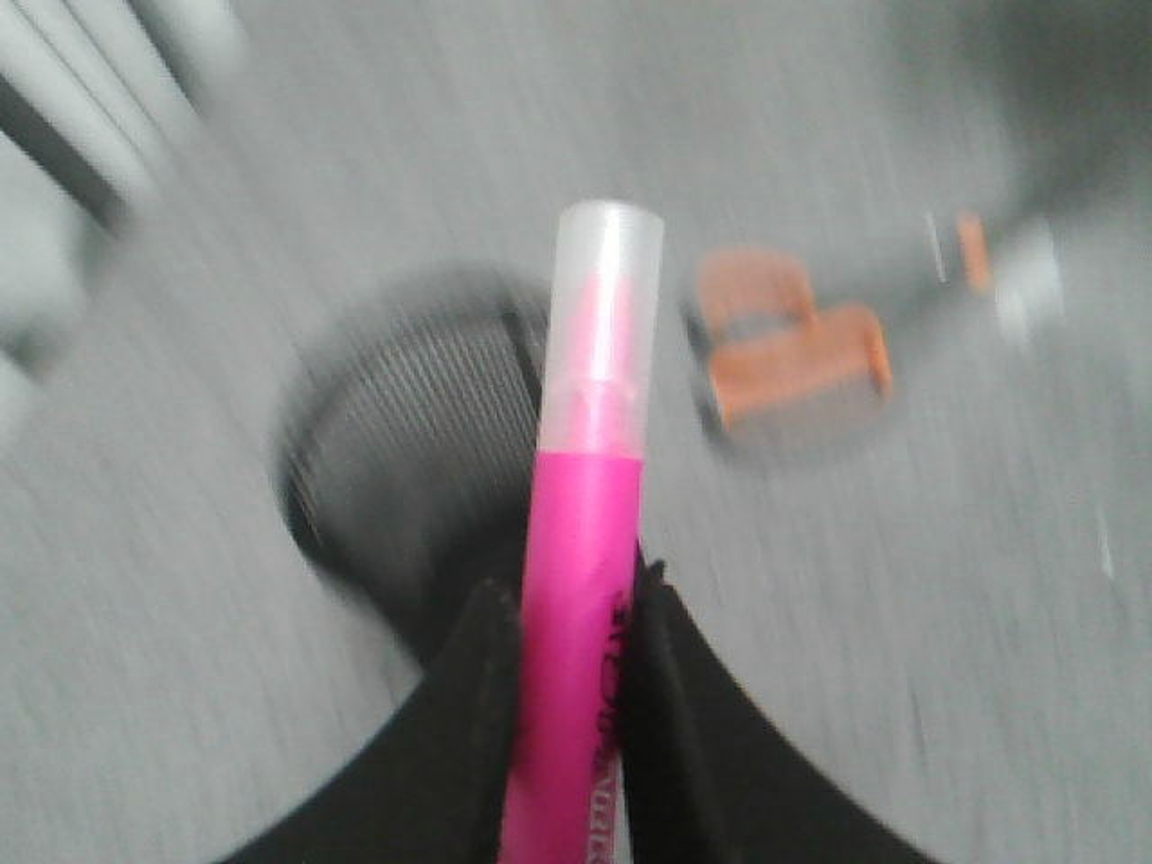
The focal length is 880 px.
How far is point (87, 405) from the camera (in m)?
0.39
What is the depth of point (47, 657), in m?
0.32
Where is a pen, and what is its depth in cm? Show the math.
Pixel: (598, 360)
Edges: (529, 530), (635, 538)
Span in the image = sqrt((635 - 529)**2 + (538 - 530)**2) = 106 px
Physical span ~ 1.3 cm
Distance = focal length * physical span / span in the image = 880 * 1.3 / 106 = 10.8 cm
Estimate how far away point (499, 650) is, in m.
0.09
